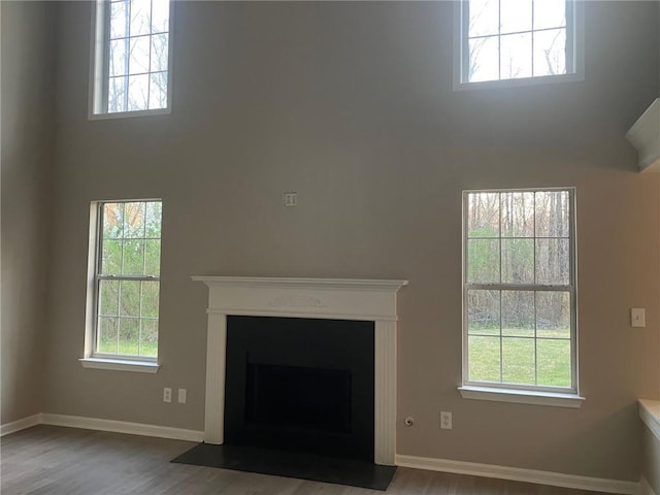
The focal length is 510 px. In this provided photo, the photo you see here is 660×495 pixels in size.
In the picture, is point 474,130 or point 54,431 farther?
point 54,431

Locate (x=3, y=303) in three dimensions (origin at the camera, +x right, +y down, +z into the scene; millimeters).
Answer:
(-2807, 483, 4352)

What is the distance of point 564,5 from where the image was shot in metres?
3.64

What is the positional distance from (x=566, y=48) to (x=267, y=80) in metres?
2.28

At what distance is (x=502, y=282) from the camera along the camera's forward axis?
367cm

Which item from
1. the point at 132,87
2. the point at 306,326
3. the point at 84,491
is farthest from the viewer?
the point at 132,87

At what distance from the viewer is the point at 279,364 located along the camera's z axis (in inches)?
159

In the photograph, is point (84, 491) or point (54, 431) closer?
point (84, 491)

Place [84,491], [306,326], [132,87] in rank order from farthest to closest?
1. [132,87]
2. [306,326]
3. [84,491]

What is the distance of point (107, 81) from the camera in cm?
481

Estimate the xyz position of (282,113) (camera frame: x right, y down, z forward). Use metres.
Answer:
(-0.39, -1.10, 4.15)

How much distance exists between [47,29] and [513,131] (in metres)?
4.30

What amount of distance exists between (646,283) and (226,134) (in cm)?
333

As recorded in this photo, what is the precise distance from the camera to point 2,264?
4.34 m

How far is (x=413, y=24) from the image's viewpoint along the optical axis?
3.86 m

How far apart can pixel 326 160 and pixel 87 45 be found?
8.79 ft

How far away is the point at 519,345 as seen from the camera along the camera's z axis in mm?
3607

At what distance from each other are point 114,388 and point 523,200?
148 inches

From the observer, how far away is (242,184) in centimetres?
423

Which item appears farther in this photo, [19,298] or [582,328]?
[19,298]

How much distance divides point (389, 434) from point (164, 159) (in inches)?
117

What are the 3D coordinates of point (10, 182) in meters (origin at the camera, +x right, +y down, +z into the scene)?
(-2.79, -0.57, 4.42)

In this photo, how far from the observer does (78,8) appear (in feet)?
15.8
